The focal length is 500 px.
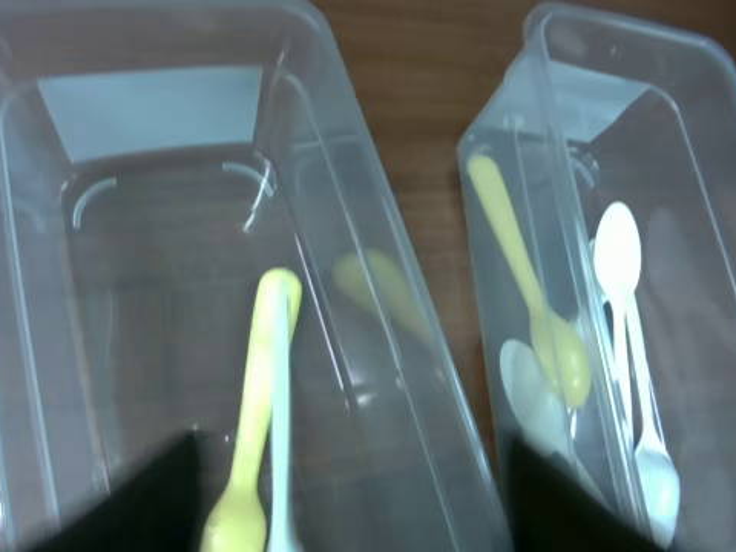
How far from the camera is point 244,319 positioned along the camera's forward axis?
250mm

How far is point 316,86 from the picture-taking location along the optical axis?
21.1cm

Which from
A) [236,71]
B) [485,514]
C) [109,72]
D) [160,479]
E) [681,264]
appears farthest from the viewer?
[681,264]

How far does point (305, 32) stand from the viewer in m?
0.200

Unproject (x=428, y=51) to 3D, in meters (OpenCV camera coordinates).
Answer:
(0.042, -0.157, 0.349)

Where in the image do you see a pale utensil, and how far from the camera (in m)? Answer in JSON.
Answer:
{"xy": [281, 491], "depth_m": 0.227}

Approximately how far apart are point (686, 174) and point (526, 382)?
170 mm

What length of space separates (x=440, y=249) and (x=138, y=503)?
249mm

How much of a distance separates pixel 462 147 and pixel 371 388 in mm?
166

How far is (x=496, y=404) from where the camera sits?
0.903 feet

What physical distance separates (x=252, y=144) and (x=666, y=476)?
0.999 feet

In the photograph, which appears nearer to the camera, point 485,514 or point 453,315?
point 485,514

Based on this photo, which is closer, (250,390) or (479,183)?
(250,390)

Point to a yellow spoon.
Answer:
(523, 284)

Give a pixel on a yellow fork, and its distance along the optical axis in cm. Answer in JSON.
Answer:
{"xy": [259, 399], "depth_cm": 23.2}

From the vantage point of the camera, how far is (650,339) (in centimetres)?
32.4

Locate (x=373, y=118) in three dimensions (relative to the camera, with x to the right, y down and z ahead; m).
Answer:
(0.003, -0.100, 0.316)

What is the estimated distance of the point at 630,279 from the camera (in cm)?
32.0

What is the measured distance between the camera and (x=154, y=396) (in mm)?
226

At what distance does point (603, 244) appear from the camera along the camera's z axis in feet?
1.031
